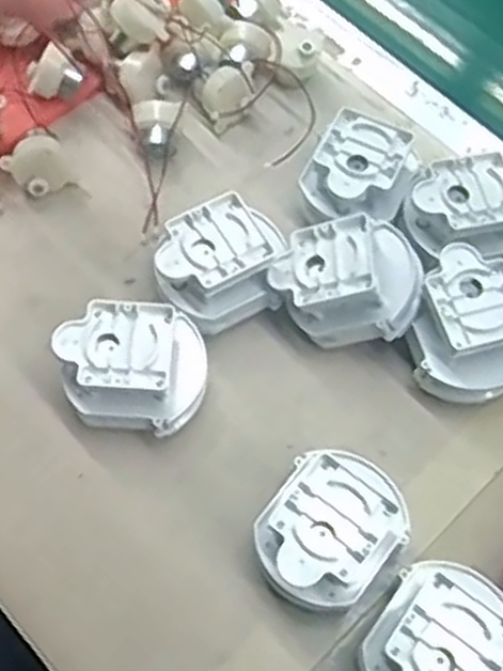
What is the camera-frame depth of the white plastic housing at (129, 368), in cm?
42.2
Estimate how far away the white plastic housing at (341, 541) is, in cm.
39.1
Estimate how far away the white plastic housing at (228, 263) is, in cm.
44.6
